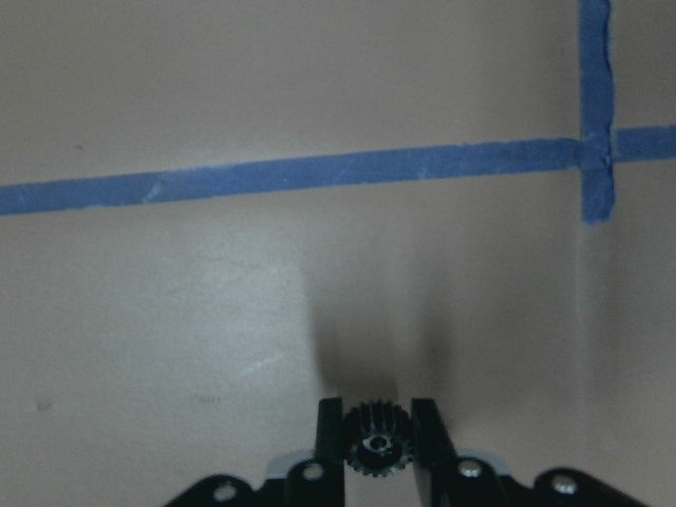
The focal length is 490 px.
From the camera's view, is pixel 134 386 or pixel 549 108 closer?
pixel 549 108

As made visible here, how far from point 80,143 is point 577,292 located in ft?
0.553

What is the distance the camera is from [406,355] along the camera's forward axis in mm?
162

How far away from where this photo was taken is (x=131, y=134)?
0.530ft

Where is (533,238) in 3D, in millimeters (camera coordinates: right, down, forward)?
(60, -5, 154)

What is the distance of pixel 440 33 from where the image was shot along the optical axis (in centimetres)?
14.9

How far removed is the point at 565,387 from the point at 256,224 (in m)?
0.113

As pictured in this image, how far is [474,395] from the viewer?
0.530 feet

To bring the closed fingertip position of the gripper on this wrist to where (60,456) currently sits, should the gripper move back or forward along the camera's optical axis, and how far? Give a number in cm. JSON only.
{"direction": "forward", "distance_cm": 1.9}

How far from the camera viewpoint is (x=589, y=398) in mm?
158

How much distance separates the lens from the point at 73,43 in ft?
0.523

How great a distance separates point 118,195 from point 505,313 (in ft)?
0.436

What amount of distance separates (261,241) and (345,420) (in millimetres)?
63

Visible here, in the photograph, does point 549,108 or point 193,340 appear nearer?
point 549,108

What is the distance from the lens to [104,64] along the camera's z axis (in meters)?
0.159

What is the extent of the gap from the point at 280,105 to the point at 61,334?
4.36 inches

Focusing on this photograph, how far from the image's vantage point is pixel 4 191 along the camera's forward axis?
0.168 meters

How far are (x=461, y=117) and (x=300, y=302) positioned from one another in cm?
7.8

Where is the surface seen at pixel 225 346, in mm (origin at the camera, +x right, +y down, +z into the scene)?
(-39, 32, 168)

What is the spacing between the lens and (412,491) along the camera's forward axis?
0.168m

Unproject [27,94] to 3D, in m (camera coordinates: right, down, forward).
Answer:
(-0.104, -0.053, 0.163)

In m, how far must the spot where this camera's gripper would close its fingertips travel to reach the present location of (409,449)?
0.019

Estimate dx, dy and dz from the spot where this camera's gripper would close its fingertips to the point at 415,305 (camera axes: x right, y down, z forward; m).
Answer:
(0.013, -0.041, -0.001)

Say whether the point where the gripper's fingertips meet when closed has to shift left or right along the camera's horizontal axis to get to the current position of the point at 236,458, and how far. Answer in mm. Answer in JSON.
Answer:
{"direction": "left", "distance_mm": 48}
